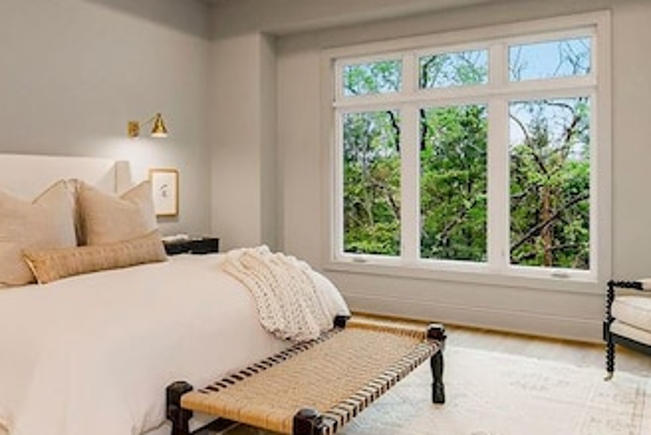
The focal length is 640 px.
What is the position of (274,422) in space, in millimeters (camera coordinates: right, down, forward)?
(-189, 722, 2286)

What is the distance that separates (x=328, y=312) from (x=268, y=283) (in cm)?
49

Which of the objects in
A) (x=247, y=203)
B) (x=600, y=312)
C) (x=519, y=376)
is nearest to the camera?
(x=519, y=376)

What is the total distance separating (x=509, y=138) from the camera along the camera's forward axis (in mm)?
5472

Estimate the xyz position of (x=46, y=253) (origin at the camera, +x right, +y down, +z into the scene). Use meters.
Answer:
(-1.50, 0.19, 3.28)

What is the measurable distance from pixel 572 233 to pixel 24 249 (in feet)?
13.4

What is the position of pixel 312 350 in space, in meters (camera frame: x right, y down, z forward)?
(-0.08, 0.65, 3.19)

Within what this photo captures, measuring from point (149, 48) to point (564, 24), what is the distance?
11.3 ft

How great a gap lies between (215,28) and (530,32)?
2.96 m

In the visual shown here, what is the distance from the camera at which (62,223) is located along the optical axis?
360cm

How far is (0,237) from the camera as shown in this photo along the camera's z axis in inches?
127

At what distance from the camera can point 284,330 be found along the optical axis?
3.20 metres

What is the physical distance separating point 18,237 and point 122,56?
2419 mm

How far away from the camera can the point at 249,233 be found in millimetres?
6155

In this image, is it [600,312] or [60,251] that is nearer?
[60,251]

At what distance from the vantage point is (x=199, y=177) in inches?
243

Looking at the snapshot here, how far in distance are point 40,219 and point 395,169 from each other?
3.44 meters

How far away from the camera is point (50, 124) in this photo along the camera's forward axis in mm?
4571

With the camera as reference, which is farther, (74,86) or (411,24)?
(411,24)

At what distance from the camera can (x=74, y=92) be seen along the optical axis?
4.76m

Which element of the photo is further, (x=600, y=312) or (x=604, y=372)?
(x=600, y=312)

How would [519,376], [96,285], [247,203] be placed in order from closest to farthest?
[96,285] → [519,376] → [247,203]

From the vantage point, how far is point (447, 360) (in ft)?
14.5
